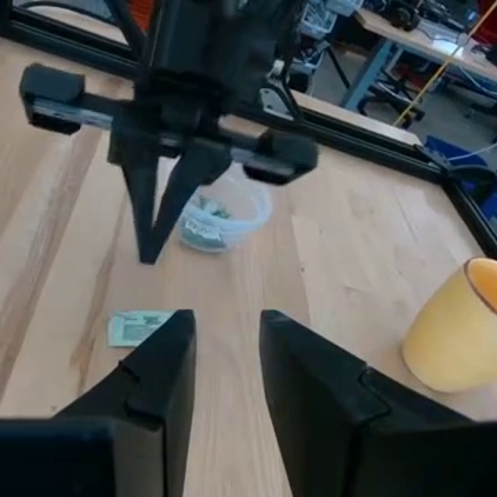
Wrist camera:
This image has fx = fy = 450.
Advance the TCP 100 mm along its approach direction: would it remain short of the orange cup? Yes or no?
Yes
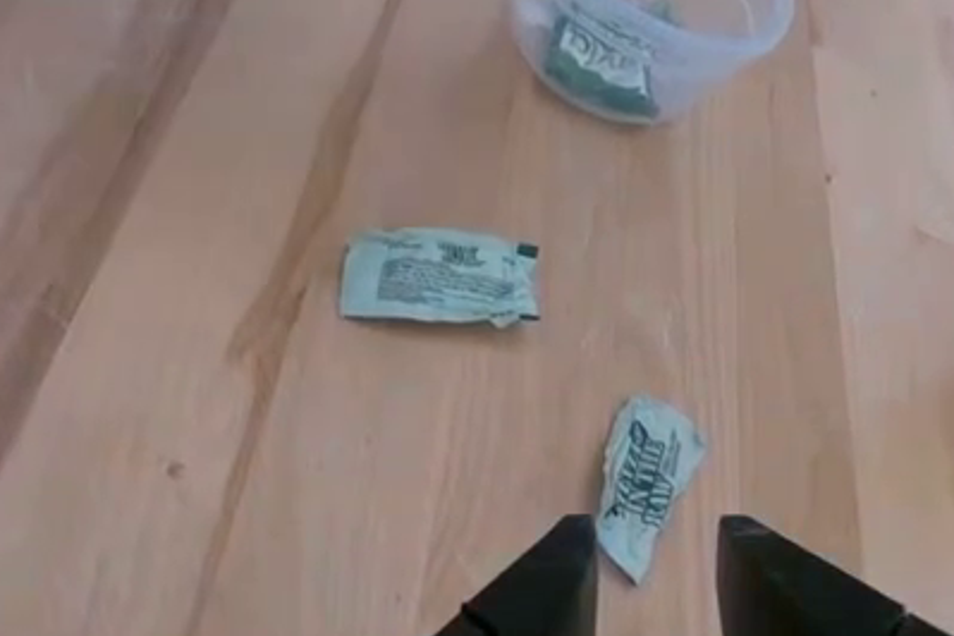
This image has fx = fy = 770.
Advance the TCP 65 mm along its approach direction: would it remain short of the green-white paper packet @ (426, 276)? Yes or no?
Yes
